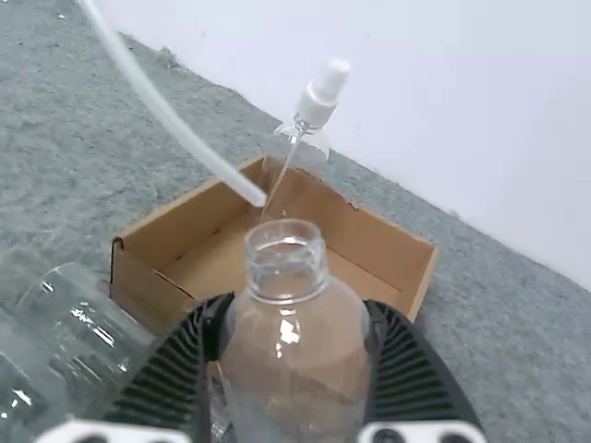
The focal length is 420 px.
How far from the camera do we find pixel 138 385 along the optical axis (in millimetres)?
86

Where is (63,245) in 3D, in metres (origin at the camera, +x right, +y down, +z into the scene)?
(-0.146, 0.015, 0.269)

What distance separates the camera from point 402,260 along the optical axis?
29.0 centimetres

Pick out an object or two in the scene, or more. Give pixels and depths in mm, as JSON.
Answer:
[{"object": "open bottle", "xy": [285, 304], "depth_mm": 108}]

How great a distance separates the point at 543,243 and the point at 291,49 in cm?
31.6

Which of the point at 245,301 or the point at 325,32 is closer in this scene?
the point at 245,301

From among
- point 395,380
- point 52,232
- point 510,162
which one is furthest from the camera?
point 510,162

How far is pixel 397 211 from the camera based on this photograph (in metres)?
0.390

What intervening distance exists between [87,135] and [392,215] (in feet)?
0.917

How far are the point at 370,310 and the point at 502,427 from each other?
18.8 cm

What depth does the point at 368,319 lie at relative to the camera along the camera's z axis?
4.49 inches

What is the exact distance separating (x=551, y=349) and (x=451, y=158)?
18.8cm

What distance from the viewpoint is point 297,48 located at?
1.458 feet

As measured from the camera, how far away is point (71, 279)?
24.8 centimetres

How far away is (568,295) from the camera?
356mm

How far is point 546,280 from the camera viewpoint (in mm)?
364

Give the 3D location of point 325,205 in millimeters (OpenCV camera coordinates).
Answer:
(25, -11, 306)
